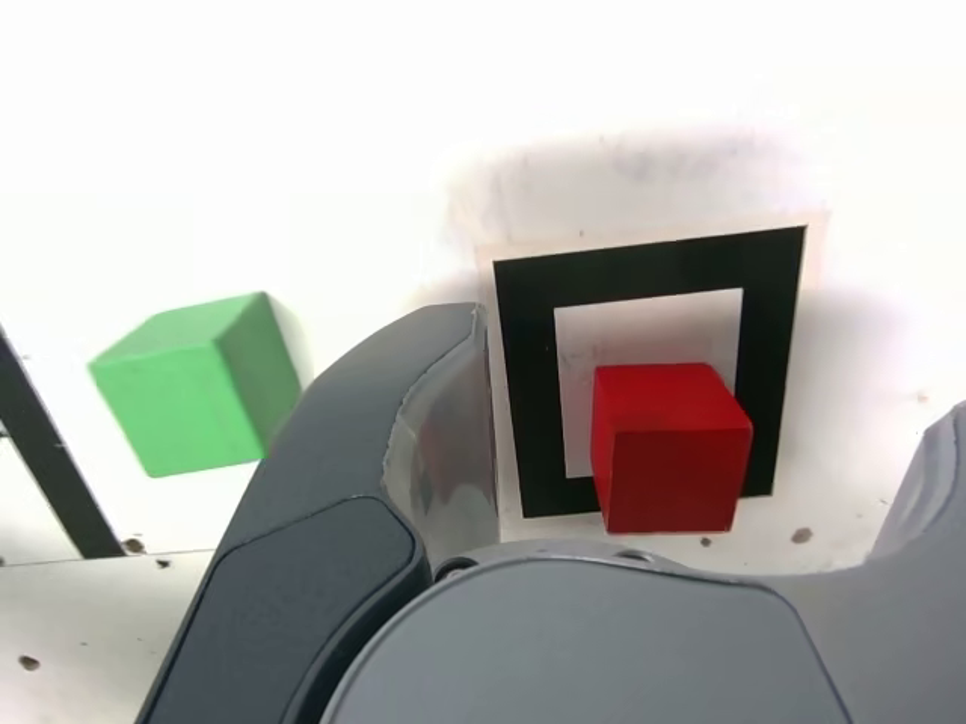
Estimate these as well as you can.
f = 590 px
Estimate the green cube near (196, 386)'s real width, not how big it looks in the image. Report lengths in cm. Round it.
5 cm.

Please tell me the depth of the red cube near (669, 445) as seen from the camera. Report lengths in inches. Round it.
7 in.

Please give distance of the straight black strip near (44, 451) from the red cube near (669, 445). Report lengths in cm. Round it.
23 cm.

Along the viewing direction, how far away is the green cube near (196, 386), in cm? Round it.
16 cm.

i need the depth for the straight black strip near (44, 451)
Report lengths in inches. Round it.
9 in.

